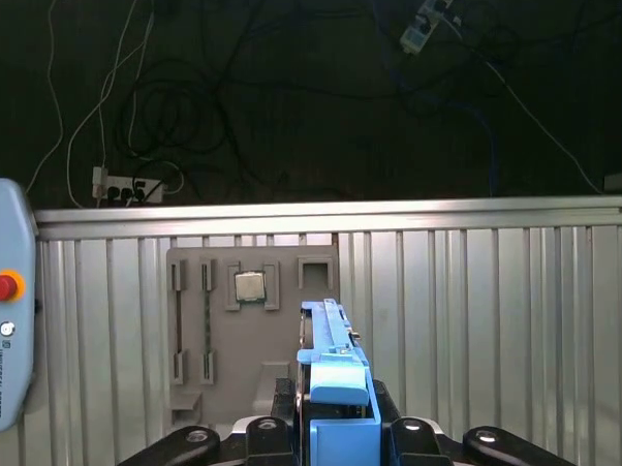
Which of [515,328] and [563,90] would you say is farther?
[563,90]

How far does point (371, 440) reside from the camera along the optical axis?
0.11 m

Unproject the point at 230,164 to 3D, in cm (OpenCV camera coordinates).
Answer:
(-26.1, -22.2, 133.1)

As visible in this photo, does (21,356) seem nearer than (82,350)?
Yes

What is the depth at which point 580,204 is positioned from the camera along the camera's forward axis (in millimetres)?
511

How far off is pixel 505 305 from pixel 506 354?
0.206ft

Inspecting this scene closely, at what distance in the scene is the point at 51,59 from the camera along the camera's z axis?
1329mm

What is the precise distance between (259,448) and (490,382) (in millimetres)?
498

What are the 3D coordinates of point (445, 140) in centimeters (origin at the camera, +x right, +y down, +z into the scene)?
(44.4, -30.7, 135.3)

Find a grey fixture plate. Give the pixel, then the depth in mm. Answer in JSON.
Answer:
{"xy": [250, 329], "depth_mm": 494}

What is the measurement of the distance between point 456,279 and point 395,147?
909 millimetres

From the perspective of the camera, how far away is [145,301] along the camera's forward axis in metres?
0.50

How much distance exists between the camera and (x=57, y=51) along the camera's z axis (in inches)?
52.31

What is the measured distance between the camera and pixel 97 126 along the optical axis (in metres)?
1.33

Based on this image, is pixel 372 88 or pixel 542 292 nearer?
pixel 542 292

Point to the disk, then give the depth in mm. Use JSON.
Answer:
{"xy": [333, 379], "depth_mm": 126}

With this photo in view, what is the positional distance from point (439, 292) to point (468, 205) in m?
0.12

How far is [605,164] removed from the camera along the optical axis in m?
1.37

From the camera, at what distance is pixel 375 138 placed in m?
1.34
